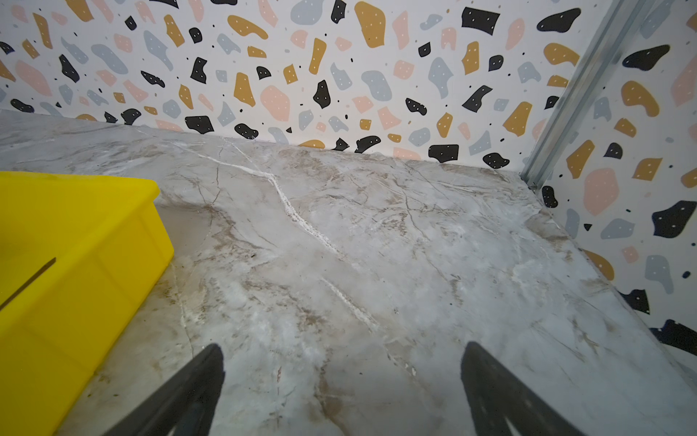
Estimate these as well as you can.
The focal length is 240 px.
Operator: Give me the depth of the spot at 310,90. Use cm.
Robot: Roughly 44.1 centimeters.
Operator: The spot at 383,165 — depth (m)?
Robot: Roughly 0.421 meters.
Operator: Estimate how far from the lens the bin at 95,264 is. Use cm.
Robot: Roughly 15.9 centimeters.
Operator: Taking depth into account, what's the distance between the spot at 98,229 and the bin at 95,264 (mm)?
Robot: Roughly 21 millimeters.
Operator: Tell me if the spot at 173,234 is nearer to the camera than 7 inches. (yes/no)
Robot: No.
